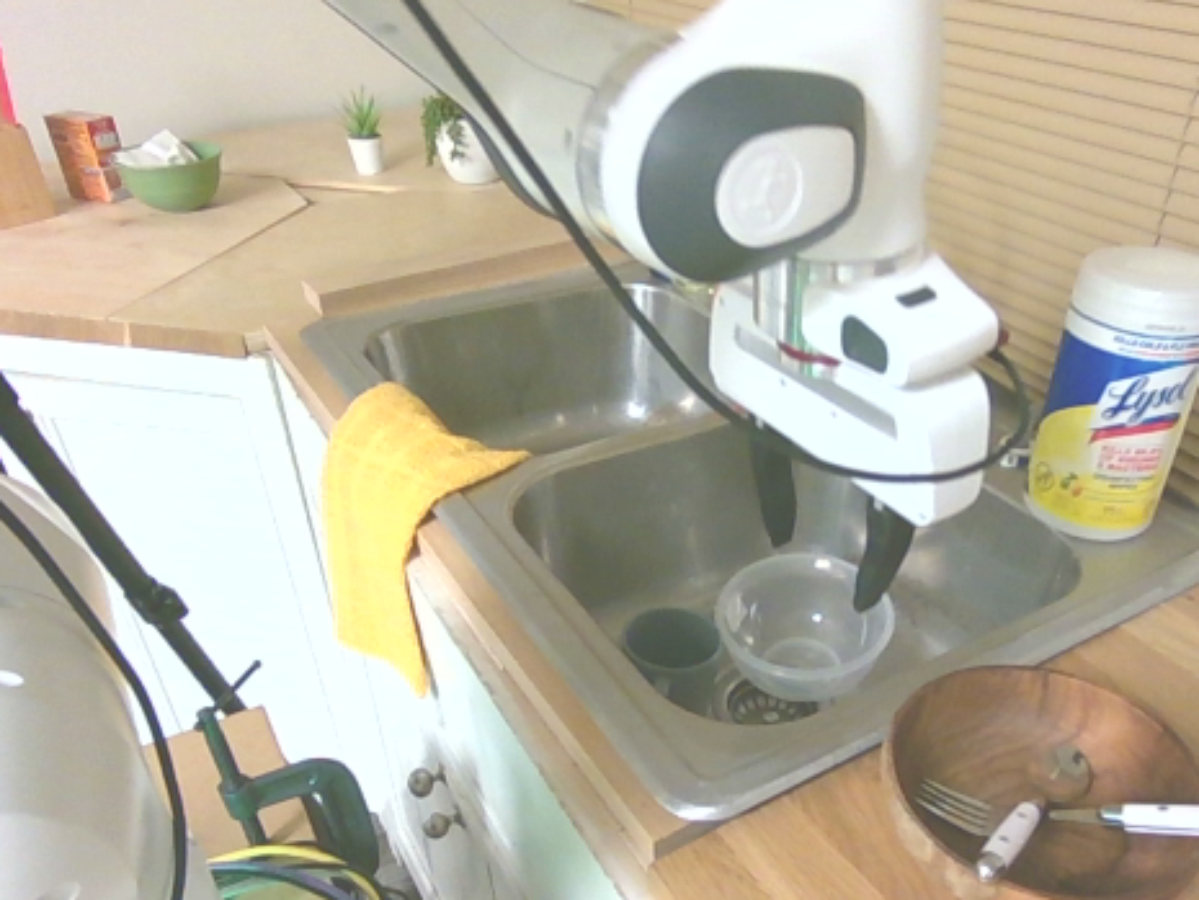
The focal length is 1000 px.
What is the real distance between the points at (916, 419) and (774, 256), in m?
0.106
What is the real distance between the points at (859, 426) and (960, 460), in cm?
5.8
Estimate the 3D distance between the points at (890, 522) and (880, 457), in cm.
4.7
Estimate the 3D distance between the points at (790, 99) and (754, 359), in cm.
20.6
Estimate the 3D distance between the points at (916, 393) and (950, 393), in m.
0.018
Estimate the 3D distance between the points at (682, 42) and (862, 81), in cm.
7.8
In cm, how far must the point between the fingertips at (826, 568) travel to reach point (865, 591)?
5.3
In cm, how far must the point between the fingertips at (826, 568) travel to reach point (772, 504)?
5.4
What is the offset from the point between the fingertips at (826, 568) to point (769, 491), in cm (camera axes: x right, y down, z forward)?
-3.6, -4.9, 0.1
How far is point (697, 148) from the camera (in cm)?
37.9
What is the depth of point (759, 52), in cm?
38.9
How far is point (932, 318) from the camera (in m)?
0.464
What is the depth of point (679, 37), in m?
0.396
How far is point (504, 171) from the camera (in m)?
0.481
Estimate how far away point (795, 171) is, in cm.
40.0
